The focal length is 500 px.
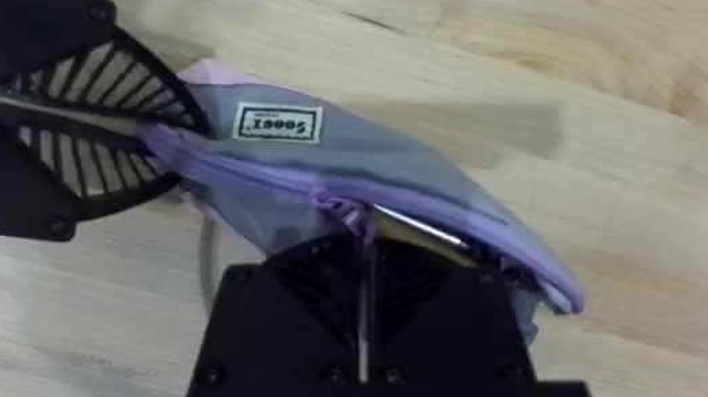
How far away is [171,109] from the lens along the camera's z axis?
0.668 ft

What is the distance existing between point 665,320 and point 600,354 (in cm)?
4.6

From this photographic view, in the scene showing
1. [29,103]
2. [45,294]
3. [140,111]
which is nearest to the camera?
[29,103]

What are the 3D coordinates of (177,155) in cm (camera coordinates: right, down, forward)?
(-6.9, -1.7, 19.3)

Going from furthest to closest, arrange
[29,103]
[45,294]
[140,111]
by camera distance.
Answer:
1. [45,294]
2. [140,111]
3. [29,103]

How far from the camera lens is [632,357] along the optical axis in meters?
0.306

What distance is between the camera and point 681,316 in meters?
0.305

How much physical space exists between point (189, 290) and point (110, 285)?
0.044m

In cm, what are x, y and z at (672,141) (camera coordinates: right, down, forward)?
(19.0, -3.4, 29.4)

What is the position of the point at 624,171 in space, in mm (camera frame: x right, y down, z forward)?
(161, -16, 294)

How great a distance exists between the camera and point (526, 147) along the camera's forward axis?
289 millimetres

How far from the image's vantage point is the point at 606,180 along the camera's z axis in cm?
29.4

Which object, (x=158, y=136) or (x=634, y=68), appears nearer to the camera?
(x=158, y=136)

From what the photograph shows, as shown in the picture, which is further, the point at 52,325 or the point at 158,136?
the point at 52,325

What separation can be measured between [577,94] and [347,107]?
0.134 metres

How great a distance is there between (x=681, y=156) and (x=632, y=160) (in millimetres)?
30

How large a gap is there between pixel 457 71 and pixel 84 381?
28.0 cm

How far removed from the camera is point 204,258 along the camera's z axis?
0.285 metres

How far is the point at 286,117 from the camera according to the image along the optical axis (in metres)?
0.223

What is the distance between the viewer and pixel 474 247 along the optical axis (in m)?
0.203

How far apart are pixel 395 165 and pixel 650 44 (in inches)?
7.47

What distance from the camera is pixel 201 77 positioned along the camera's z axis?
0.240 m
